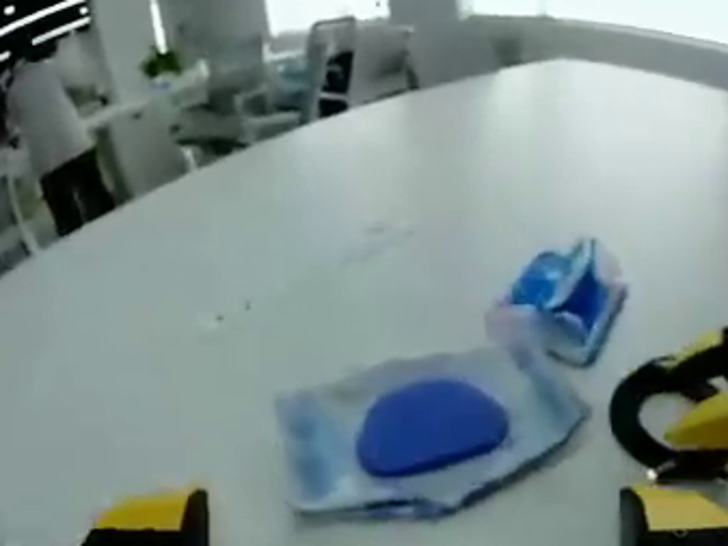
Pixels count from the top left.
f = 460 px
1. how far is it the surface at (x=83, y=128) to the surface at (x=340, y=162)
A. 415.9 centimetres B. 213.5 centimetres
B
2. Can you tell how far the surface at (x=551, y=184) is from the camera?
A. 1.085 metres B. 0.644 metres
B
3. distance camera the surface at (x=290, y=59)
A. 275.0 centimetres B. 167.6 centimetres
A
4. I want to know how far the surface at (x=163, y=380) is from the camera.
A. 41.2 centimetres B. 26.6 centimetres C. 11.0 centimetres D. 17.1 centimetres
A
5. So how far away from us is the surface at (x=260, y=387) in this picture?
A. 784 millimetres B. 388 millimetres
B
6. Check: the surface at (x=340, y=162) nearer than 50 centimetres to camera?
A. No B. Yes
A
